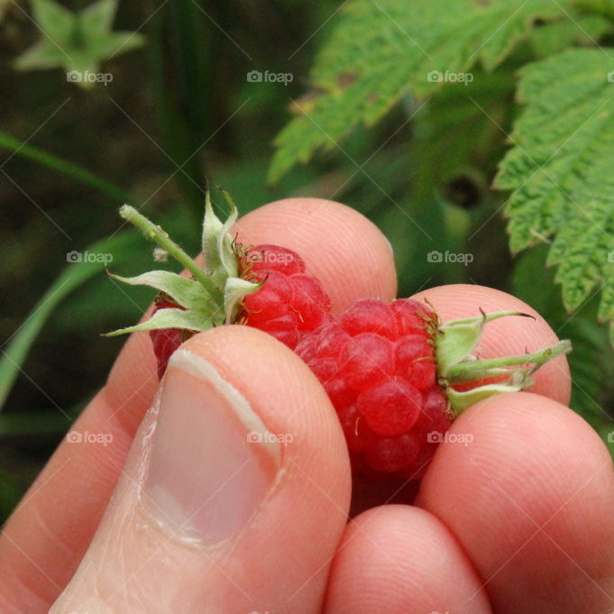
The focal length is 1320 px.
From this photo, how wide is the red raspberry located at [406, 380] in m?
0.016 meters
